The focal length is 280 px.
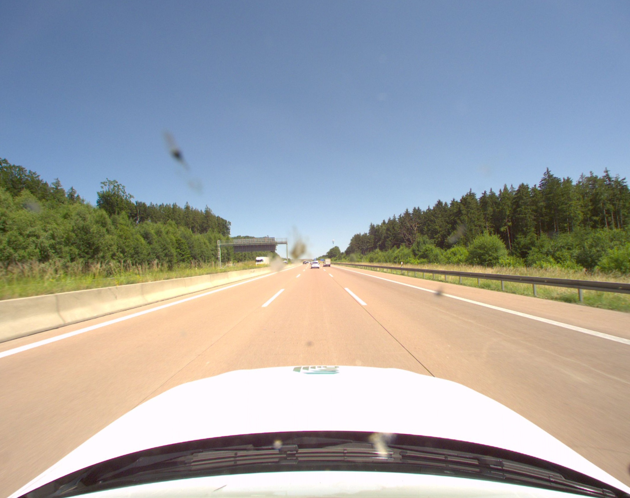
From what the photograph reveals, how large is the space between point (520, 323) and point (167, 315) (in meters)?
9.36

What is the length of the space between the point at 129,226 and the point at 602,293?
72.4 meters

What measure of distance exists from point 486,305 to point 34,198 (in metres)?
60.0

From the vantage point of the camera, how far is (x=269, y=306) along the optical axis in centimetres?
968

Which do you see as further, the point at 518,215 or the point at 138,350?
the point at 518,215

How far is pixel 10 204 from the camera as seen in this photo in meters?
38.7

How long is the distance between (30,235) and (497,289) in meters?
51.1

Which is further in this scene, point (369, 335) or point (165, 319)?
point (165, 319)

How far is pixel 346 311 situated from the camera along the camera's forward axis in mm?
8337

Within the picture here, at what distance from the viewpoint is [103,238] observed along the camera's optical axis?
158 ft

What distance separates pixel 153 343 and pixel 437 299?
921cm

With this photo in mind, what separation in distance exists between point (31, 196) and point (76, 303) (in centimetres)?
5146

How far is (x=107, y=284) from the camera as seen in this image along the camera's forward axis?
929 centimetres

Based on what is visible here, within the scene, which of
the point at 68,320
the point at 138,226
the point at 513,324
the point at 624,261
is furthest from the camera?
the point at 138,226

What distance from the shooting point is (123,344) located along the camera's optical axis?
5.27m

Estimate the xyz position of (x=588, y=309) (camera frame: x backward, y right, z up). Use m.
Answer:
(-8.10, 7.78, -1.72)

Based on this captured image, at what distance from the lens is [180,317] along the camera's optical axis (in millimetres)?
8177

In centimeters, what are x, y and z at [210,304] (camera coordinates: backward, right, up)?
(-1037, -388, -203)

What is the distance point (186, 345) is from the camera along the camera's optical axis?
5220 mm

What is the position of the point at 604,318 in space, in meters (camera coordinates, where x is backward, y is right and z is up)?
(-6.96, 7.07, -1.68)

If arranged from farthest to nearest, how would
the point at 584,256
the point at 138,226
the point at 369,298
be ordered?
the point at 138,226 > the point at 584,256 > the point at 369,298

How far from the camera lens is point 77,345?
17.3 ft

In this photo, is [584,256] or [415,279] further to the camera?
[584,256]
